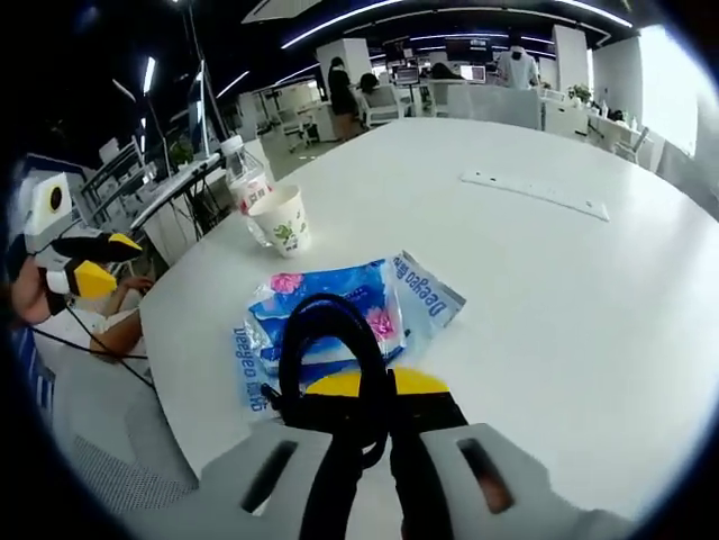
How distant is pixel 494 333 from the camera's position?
0.182 meters

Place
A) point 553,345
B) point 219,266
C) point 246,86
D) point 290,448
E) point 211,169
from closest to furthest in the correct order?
point 290,448
point 553,345
point 219,266
point 211,169
point 246,86

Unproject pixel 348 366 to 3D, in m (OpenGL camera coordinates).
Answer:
(-0.017, -0.082, -0.177)

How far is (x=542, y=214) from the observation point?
0.283m

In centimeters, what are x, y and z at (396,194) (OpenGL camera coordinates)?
(4.4, 11.9, -39.0)

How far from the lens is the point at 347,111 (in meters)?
3.017

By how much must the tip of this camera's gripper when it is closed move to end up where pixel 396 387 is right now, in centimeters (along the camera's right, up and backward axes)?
(-0.2, 1.0, 5.0)

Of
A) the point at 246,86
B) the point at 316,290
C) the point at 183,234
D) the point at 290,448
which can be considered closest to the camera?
the point at 290,448

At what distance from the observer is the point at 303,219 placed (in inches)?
11.85

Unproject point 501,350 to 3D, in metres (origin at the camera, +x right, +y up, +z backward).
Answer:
(0.111, -0.073, -0.169)

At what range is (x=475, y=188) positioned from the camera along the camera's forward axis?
0.363 m

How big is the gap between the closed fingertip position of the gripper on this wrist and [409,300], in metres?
0.086

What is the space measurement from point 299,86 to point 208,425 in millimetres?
5495

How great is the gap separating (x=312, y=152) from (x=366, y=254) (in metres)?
3.938

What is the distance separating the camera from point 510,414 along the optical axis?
12.8cm

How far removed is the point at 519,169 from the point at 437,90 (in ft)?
7.113

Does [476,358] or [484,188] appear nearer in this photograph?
[476,358]

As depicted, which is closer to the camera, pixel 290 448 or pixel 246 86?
pixel 290 448

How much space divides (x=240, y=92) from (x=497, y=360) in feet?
19.085

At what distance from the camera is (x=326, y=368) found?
177 millimetres

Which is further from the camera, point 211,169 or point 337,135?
point 337,135

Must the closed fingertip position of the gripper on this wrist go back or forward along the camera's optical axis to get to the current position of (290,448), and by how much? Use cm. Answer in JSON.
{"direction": "back", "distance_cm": 8.4}

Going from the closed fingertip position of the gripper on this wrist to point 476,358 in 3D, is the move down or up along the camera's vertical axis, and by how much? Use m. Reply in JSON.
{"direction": "down", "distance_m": 0.022}

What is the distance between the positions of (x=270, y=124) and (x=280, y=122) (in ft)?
1.292

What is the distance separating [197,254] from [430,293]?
1.522ft

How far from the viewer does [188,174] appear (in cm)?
37.4

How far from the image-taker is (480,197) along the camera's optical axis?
0.340 metres
